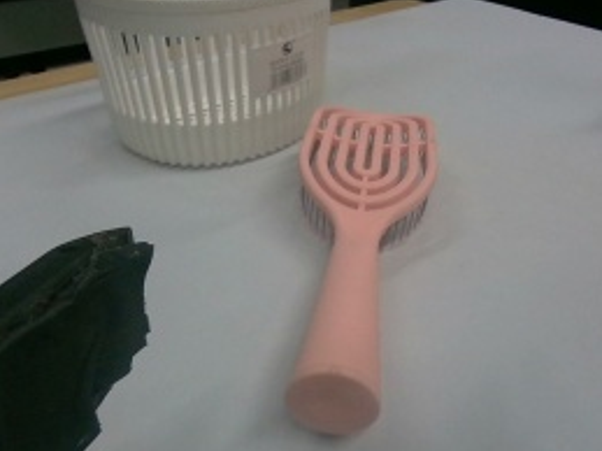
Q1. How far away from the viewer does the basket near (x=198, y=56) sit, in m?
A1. The depth is 0.278 m.

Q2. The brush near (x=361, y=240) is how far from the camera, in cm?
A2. It's roughly 22.7 cm from the lens.

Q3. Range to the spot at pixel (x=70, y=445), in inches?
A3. Estimated at 2.8 in.

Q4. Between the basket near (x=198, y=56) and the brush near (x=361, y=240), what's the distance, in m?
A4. Straight line: 0.138 m.

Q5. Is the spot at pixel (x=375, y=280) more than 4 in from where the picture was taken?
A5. Yes.

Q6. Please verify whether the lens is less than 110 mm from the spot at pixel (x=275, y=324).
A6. No.

